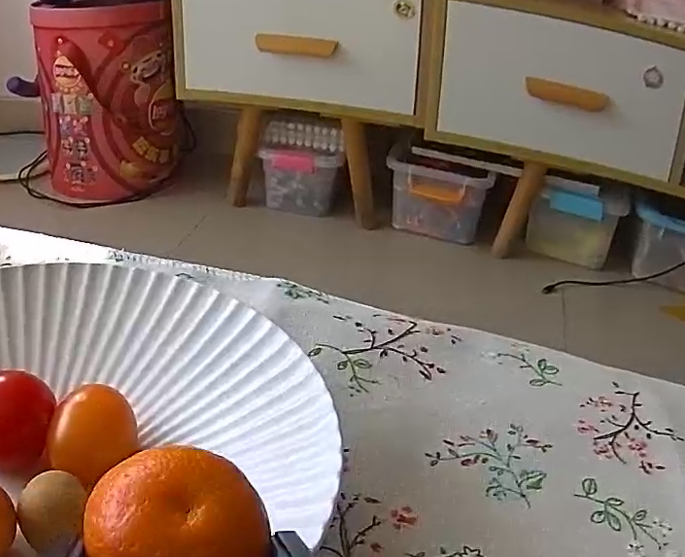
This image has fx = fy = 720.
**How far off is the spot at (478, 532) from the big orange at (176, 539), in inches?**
6.3 inches.

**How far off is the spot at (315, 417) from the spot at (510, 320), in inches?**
31.9 inches.

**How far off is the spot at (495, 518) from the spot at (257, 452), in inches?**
3.8 inches.

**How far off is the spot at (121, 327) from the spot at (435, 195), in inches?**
35.2 inches.

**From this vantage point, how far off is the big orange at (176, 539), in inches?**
4.6 inches.

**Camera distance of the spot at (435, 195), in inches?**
44.5 inches.

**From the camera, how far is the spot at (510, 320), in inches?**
39.5 inches.

